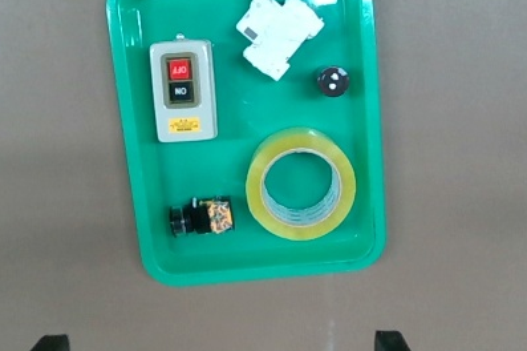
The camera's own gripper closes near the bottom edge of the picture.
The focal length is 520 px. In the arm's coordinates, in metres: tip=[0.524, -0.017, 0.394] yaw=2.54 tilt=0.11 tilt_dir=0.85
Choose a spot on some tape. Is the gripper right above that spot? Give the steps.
Tape: at (311, 222)
Going straight down, the gripper lands at: (253, 133)
Error right in the picture: about 0.060 m
Error up in the picture: about -0.087 m
Picture right, in the arm's axes = (cos(yaw), sin(yaw)) = (cos(2.54), sin(2.54)) = (-0.824, 0.566)
Picture up, in the arm's axes = (-sin(yaw), cos(yaw)) = (-0.566, -0.824)
Move = error right * picture right + error up * picture up = 0.060 * (-0.824, 0.566) + (-0.087) * (-0.566, -0.824) = (0.000, 0.106) m
New position = tip + move = (0.524, -0.017) + (0.000, 0.106) = (0.524, 0.089) m
Length of the move = sqrt(0.000^2 + 0.106^2) = 0.106 m
Lined up (within 0.02 m)? 0.106 >= 0.02, so no
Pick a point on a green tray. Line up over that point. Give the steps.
Green tray: at (198, 1)
Going straight down, the gripper lands at: (253, 133)
Error right in the picture: about -0.054 m
Error up in the picture: about 0.139 m
Picture right, in the arm's axes = (cos(yaw), sin(yaw)) = (cos(2.54), sin(2.54)) = (-0.824, 0.566)
Picture up, in the arm's axes = (-sin(yaw), cos(yaw)) = (-0.566, -0.824)
Move = error right * picture right + error up * picture up = -0.054 * (-0.824, 0.566) + 0.139 * (-0.566, -0.824) = (-0.034, -0.145) m
New position = tip + move = (0.524, -0.017) + (-0.034, -0.145) = (0.490, -0.162) m
Length of the move = sqrt((-0.034)^2 + (-0.145)^2) = 0.149 m
Lined up before moving (within 0.02 m)? 0.149 >= 0.02, so no
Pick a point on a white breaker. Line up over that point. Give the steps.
White breaker: at (275, 28)
Going straight down, the gripper lands at: (253, 133)
Error right in the picture: about 0.024 m
Error up in the picture: about 0.110 m
Picture right, in the arm's axes = (cos(yaw), sin(yaw)) = (cos(2.54), sin(2.54)) = (-0.824, 0.566)
Picture up, in the arm's axes = (-sin(yaw), cos(yaw)) = (-0.566, -0.824)
Move = error right * picture right + error up * picture up = 0.024 * (-0.824, 0.566) + 0.110 * (-0.566, -0.824) = (-0.082, -0.077) m
New position = tip + move = (0.524, -0.017) + (-0.082, -0.077) = (0.442, -0.094) m
Length of the move = sqrt((-0.082)^2 + (-0.077)^2) = 0.112 m
Lined up before moving (within 0.02 m)? 0.112 >= 0.02, so no
